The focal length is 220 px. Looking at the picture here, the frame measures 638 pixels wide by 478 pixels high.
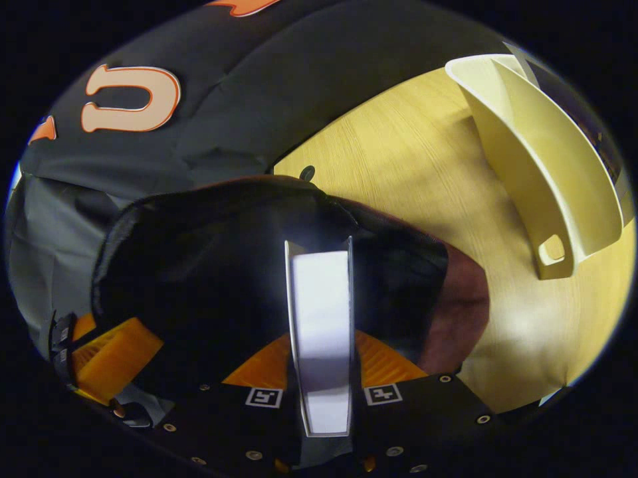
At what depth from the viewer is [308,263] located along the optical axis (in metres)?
0.12

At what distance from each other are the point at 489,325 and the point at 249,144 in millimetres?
673

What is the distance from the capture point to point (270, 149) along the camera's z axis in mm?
560

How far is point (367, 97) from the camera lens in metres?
0.41

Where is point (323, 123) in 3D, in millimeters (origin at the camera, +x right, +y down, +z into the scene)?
(14, -344, 490)

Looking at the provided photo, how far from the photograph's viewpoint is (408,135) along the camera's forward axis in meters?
0.34

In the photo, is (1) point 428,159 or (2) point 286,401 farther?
(1) point 428,159

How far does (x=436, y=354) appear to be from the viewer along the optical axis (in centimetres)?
19.8

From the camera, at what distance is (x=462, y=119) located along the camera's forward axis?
26.0cm

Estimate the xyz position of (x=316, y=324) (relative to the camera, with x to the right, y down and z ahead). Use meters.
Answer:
(-0.002, 0.054, 0.111)

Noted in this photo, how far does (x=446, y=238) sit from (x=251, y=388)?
30.2 centimetres

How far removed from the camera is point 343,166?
445 millimetres

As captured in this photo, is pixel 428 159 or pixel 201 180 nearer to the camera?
pixel 428 159

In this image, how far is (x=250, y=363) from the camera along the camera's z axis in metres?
0.10

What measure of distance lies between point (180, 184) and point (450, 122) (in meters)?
0.75

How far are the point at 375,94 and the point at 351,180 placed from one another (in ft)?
0.91

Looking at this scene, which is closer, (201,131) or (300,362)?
(300,362)
